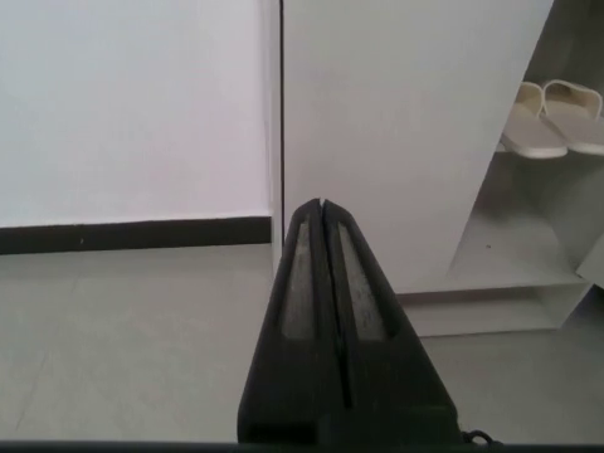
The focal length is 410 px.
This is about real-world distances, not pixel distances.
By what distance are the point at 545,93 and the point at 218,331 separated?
0.607 m

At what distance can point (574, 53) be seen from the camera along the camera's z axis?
2.022 ft

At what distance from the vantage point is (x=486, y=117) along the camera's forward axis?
0.414m

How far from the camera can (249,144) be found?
0.673 m

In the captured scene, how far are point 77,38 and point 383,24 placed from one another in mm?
441

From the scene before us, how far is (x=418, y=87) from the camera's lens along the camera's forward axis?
38.4 cm

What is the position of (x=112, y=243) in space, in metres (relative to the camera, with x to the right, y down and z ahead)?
(-0.356, 0.032, 0.750)

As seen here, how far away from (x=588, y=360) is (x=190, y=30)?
0.800m

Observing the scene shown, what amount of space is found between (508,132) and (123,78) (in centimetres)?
53.3

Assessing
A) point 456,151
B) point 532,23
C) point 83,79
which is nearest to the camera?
point 532,23

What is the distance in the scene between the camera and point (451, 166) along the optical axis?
44.8 centimetres

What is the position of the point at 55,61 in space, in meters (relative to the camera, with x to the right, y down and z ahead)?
(-0.349, -0.235, 0.563)

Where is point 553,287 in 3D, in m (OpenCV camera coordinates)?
(0.411, 0.100, 0.674)

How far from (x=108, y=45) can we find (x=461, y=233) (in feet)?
1.775

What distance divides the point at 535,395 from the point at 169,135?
2.301 ft

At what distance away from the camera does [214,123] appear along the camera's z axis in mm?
646

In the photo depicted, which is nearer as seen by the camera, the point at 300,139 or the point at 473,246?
the point at 300,139

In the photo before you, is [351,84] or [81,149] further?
[81,149]

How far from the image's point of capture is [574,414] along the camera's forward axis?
1.994ft

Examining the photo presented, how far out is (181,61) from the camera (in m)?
0.582

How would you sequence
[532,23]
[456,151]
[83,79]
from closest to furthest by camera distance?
1. [532,23]
2. [456,151]
3. [83,79]

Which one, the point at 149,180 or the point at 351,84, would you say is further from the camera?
the point at 149,180

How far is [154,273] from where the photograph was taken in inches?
28.90
